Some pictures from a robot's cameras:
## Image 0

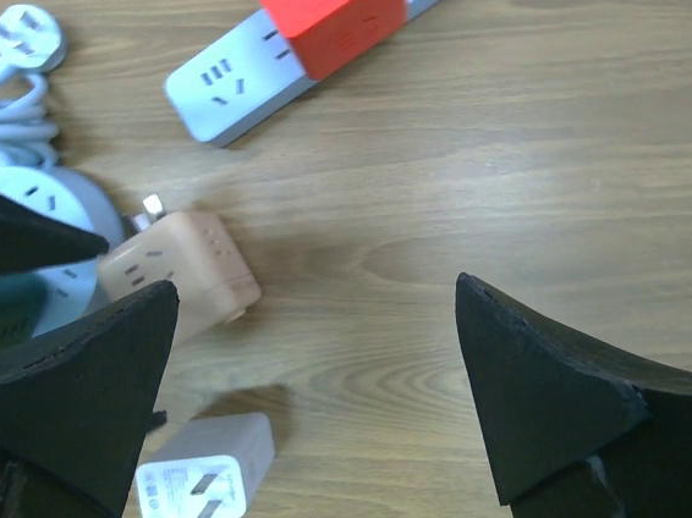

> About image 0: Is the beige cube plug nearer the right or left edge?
Left
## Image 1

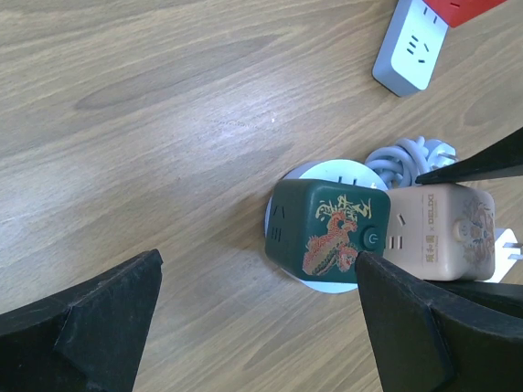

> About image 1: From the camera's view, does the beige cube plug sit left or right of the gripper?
Right
